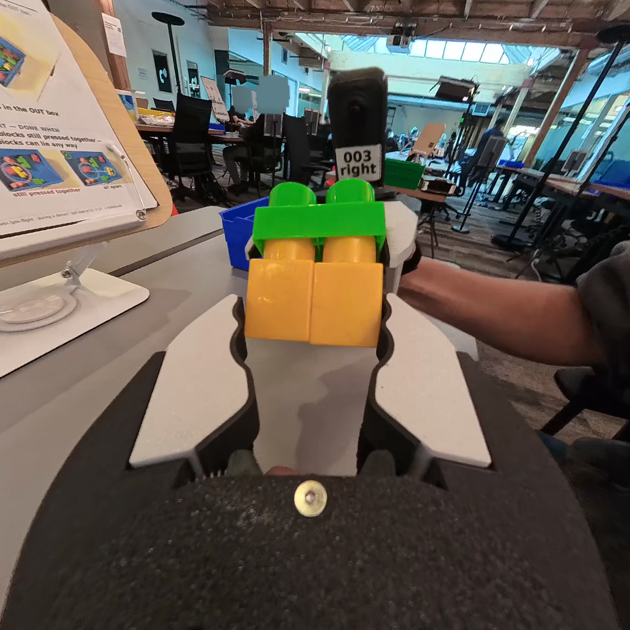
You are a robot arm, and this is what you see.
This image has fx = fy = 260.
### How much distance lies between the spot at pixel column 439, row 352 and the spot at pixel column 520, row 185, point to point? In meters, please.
5.782m

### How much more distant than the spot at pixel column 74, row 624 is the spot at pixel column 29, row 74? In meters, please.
0.227m

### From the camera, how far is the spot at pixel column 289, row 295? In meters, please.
0.119m

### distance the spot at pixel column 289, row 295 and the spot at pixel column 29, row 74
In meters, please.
0.385m

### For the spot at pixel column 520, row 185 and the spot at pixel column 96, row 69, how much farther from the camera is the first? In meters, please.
4.000m

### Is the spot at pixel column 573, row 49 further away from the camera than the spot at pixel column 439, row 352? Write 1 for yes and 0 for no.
1

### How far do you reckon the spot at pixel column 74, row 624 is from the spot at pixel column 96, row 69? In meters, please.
0.499m

